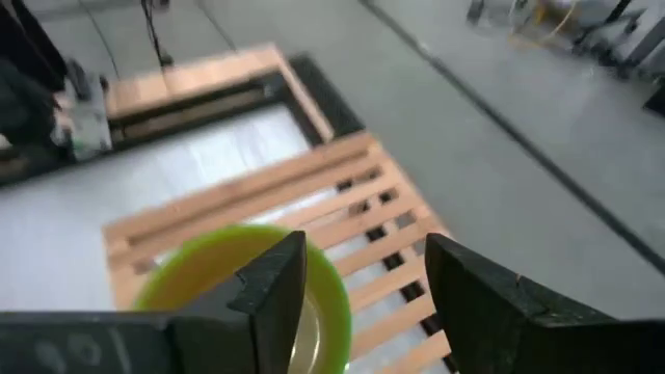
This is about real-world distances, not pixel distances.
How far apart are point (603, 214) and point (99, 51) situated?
9.064ft

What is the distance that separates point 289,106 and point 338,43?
179.1cm

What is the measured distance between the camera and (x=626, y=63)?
7.097ft

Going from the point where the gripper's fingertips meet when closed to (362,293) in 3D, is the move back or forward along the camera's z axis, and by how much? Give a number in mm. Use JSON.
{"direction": "forward", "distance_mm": 144}

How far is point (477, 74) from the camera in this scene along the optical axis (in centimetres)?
208.3

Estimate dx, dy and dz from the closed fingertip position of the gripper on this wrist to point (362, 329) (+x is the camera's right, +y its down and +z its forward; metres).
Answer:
(0.007, 0.084, 0.135)

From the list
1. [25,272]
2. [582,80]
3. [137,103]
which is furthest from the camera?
[582,80]

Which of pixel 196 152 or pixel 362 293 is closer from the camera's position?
pixel 362 293

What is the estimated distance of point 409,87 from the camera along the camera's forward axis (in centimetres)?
197.0

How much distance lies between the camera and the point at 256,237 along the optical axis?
0.687 feet

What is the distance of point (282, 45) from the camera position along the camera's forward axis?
214.2 centimetres

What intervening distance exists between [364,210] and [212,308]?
249 mm

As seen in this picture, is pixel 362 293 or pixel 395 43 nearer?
pixel 362 293

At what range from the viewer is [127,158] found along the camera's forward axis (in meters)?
0.53

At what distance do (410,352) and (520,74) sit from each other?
2.32m

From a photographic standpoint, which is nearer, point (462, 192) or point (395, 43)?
point (462, 192)

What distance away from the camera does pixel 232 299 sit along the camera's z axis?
0.06 metres

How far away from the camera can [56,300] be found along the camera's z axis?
0.41 metres

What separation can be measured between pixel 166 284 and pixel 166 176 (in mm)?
374

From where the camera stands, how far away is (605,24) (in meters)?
2.28

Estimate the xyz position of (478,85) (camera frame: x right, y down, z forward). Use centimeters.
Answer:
(84.5, -61.6, 201.5)

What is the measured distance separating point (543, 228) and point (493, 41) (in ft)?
4.81

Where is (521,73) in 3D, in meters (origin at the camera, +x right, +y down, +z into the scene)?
(1.157, -0.726, 2.110)

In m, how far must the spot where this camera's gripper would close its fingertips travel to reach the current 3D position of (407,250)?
0.18

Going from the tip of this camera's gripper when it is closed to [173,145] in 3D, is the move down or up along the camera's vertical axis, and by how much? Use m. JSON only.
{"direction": "up", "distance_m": 0.088}

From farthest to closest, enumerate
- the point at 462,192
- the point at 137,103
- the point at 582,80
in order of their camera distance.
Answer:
the point at 582,80
the point at 462,192
the point at 137,103

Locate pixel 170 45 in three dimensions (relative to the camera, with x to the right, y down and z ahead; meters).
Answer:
(-1.025, -0.881, 2.056)
